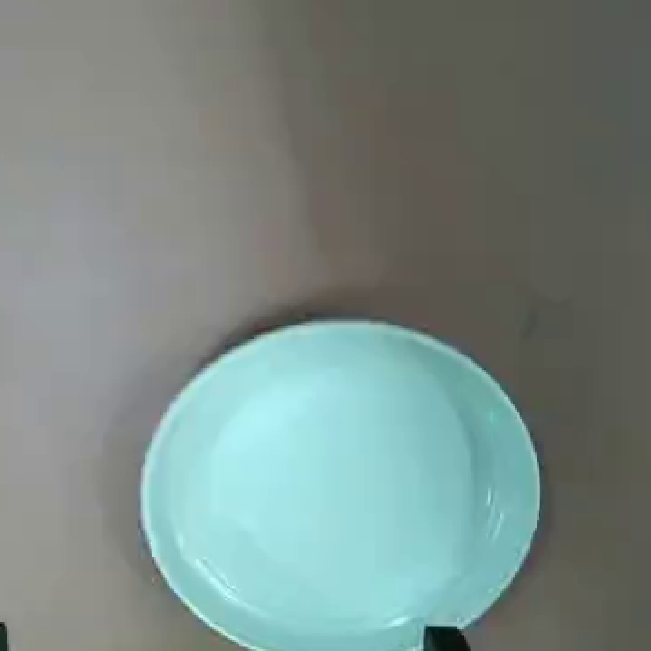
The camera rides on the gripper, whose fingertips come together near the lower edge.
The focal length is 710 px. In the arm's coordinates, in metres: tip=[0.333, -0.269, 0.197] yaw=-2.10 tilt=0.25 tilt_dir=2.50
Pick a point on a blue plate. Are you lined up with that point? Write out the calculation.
Blue plate: pixel (340, 479)
Where the gripper would land: (257, 366)
Error right in the picture: about 0.042 m
Error up in the picture: about -0.061 m
Picture right, in the arm's axes = (cos(yaw), sin(yaw)) = (cos(-2.10), sin(-2.10)) = (-0.505, -0.863)
Picture up, in the arm's axes = (-sin(yaw), cos(yaw)) = (0.863, -0.505)
Move = error right * picture right + error up * picture up = 0.042 * (-0.505, -0.863) + (-0.061) * (0.863, -0.505) = (-0.074, -0.005) m
Target = tip + move = (0.333, -0.269) + (-0.074, -0.005) = (0.259, -0.274) m
Length of the move = sqrt((-0.074)^2 + (-0.005)^2) = 0.074 m
Lined up (within 0.02 m)? 0.074 >= 0.02, so no
